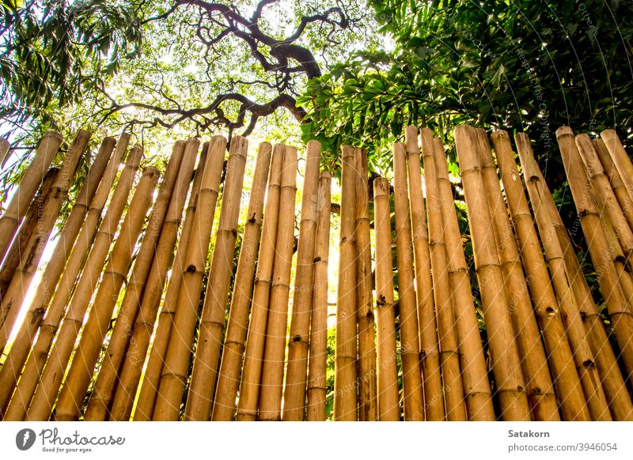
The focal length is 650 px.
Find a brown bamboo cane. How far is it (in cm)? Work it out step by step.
Pixel: (441, 287)
Edge pixels: (425, 128), (456, 420)
Apparent size = sqrt((456 - 425)**2 + (420 - 128)**2) = 294 px
Real size ~ 115.0 cm
Distance from the camera = focal length * real size / apparent size = 650 * 115.0 / 294 = 254.3 cm
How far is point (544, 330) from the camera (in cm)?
246.5
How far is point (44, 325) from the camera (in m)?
2.47
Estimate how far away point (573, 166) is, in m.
2.84
